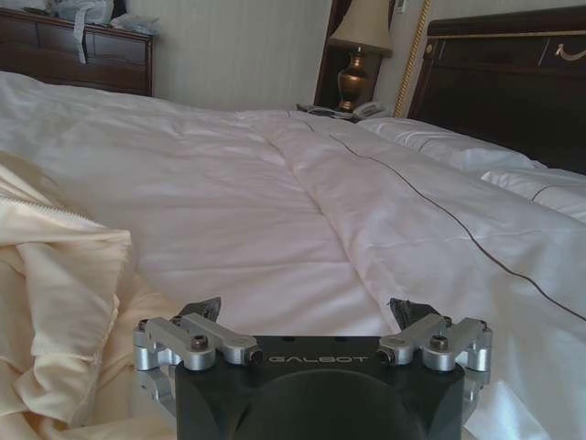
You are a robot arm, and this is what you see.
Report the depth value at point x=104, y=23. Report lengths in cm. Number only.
266.6
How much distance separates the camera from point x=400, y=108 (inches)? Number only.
90.7
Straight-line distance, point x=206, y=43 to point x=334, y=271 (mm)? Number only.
3383
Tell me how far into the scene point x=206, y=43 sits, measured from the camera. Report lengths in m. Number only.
3.275
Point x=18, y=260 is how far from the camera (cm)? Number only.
36.9
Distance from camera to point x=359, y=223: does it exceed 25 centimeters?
Yes
